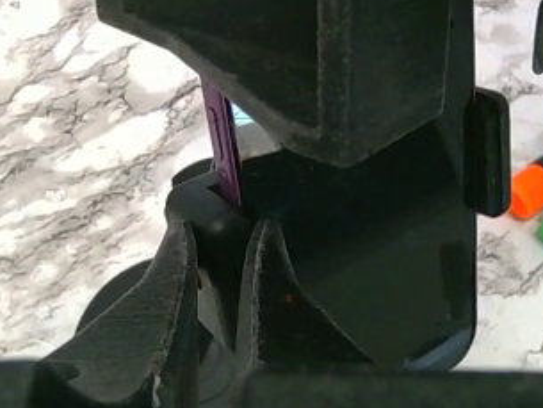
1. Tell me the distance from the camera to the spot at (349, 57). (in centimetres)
7.0 centimeters.
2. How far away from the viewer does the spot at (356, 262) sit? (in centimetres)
16.4 centimeters.
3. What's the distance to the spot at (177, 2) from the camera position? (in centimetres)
11.4 centimeters.
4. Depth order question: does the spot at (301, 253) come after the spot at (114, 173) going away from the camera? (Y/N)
N.
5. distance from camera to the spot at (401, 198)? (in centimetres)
16.6 centimeters.
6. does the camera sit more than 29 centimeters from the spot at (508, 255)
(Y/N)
Y.
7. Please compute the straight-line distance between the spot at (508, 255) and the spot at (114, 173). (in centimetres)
24.5 centimeters.
